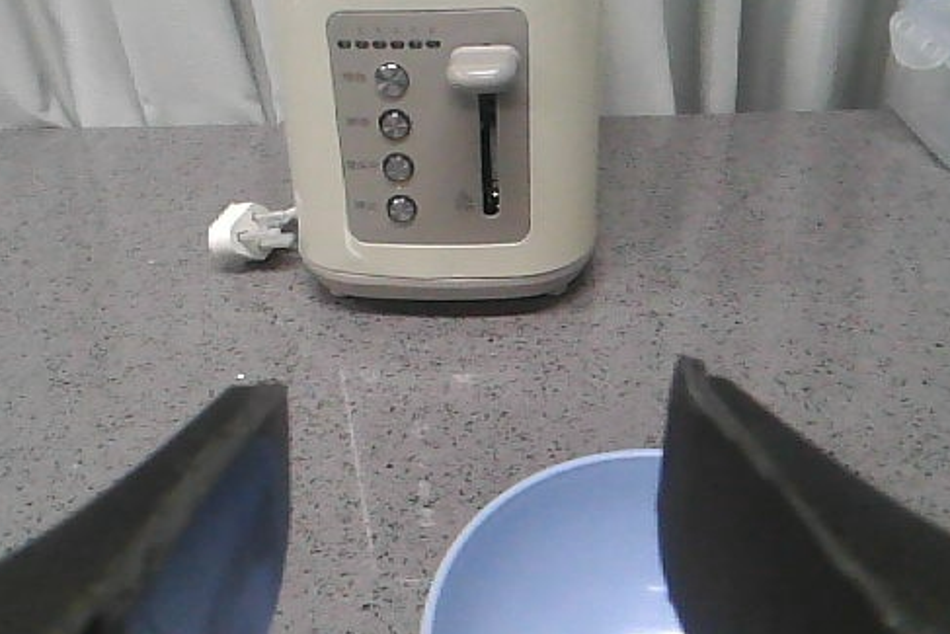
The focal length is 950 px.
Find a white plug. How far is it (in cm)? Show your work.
Location: (244, 231)
Edge pixels: (209, 232), (281, 232)
Span in pixels = 281 - 209 = 72 px
Actual span ≈ 3.7 cm
Distance from the camera = focal length · actual span / span in pixels = 950 · 3.7 / 72 = 48.8 cm
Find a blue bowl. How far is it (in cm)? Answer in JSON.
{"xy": [549, 627], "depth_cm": 29.0}
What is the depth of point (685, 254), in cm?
51.1
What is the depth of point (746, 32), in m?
0.676
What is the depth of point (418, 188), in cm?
42.7
